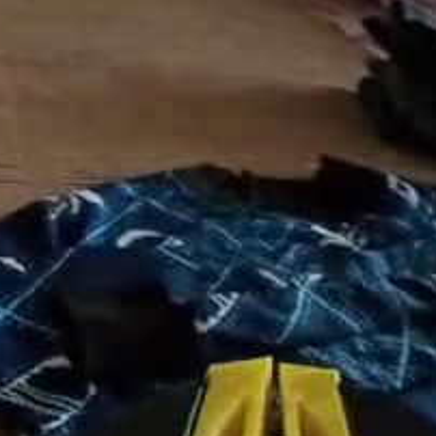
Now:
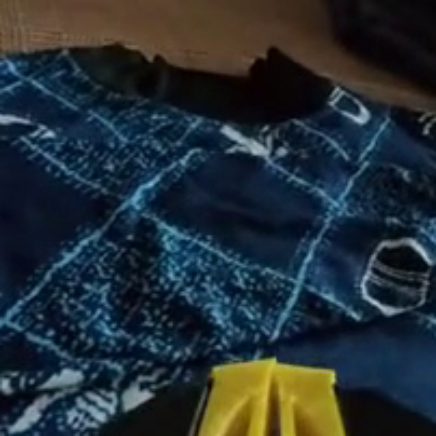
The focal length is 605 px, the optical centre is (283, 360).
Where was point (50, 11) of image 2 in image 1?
[142, 139]
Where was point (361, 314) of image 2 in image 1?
out of view
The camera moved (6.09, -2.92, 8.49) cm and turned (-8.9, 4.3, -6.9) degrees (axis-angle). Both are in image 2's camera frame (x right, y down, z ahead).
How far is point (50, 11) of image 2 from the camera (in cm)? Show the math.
Same point in image 1: (142, 139)
Lens distortion: too large to triangulate
Depth ≈ 53.3 cm
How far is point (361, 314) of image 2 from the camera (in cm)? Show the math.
Same point in image 1: out of view, so can't triangulate
Depth ≈ 42.6 cm
